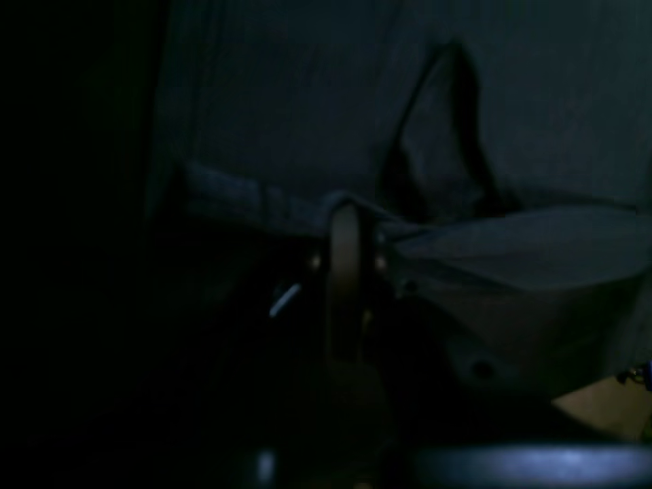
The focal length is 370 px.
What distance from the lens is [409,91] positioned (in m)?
0.204

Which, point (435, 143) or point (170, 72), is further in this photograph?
point (435, 143)

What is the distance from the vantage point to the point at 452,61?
0.219m

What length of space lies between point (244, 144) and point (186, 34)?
0.045m

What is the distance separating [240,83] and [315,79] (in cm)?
3.7

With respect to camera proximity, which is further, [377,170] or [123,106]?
[377,170]

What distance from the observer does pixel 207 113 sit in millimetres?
150

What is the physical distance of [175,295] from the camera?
0.490 ft

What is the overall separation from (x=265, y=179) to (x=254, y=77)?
0.142 feet

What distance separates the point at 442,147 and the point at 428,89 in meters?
0.034

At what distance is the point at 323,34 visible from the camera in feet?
0.569

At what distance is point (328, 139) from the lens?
180 millimetres

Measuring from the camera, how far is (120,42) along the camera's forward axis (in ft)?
0.436

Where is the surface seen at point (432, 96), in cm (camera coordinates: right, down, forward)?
(6.1, -8.5, 21.1)

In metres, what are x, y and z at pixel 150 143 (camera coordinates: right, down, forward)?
(-0.065, -0.038, 0.140)

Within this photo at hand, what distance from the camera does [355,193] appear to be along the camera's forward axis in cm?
19.2

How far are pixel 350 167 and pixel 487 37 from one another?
135 millimetres

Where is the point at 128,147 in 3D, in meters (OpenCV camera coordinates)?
(-0.072, -0.035, 0.136)

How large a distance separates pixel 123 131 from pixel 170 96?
22 millimetres

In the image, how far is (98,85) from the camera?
0.130 metres
